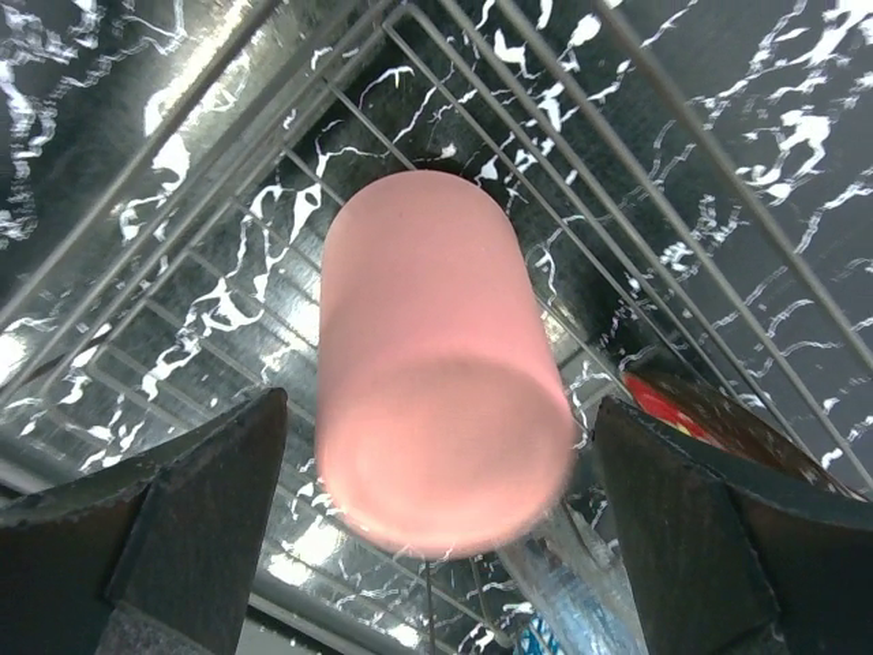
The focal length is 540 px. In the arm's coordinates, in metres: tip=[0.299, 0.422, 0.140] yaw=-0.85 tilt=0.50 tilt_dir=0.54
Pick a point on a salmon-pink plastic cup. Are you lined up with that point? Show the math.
Salmon-pink plastic cup: pixel (444, 423)
Where the gripper would land: (435, 402)
Offset right in the picture ~ -0.001 m
Offset up in the picture ~ 0.013 m (measured parallel to the ground, though from here the point appears below the landing spot)
Picture right, in the arm's axes = (cos(yaw), sin(yaw)) = (cos(-0.85), sin(-0.85)) = (0.660, -0.751)
Picture up, in the arm's axes = (-sin(yaw), cos(yaw)) = (0.751, 0.660)
Move = offset right * picture right + offset up * picture up = -0.001 * (0.660, -0.751) + 0.013 * (0.751, 0.660) = (0.009, 0.009) m
Target = tip + move = (0.299, 0.422) + (0.009, 0.009) = (0.308, 0.431) m
Length of the move = sqrt(0.009**2 + 0.009**2) = 0.013 m
Lined up (within 0.02 m)? 0.013 < 0.02, so yes
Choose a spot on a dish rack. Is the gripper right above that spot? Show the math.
Dish rack: pixel (168, 330)
Where the gripper would land: (435, 402)
Offset right in the picture ~ -0.123 m
Offset up in the picture ~ -0.022 m (measured parallel to the ground, though from here the point appears above the landing spot)
Picture right, in the arm's axes = (cos(yaw), sin(yaw)) = (cos(-0.85), sin(-0.85)) = (0.660, -0.751)
Picture up, in the arm's axes = (-sin(yaw), cos(yaw)) = (0.751, 0.660)
Move = offset right * picture right + offset up * picture up = -0.123 * (0.660, -0.751) + (-0.022) * (0.751, 0.660) = (-0.098, 0.078) m
Target = tip + move = (0.299, 0.422) + (-0.098, 0.078) = (0.201, 0.500) m
Length of the move = sqrt((-0.098)**2 + 0.078**2) = 0.125 m
Lined up (within 0.02 m)? 0.125 >= 0.02, so no
